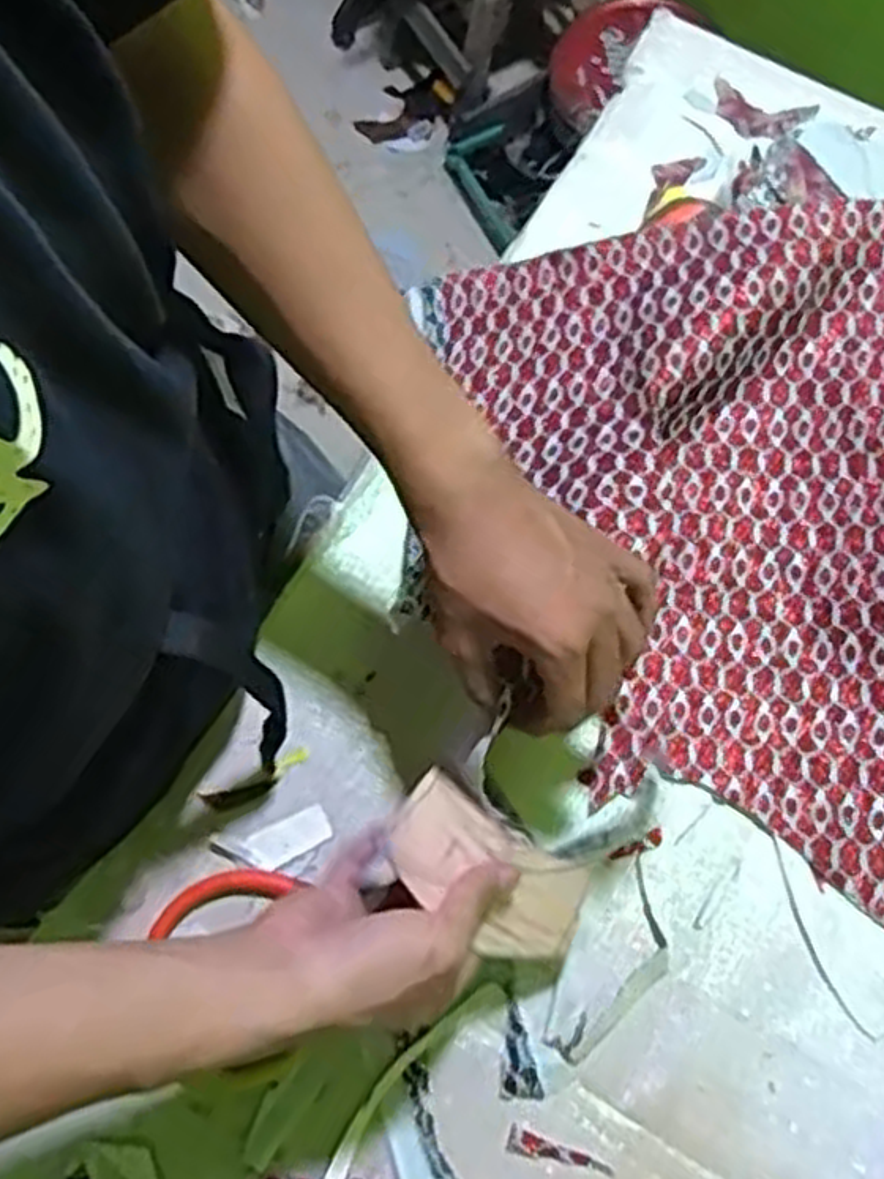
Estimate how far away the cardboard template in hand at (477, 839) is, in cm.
52.6
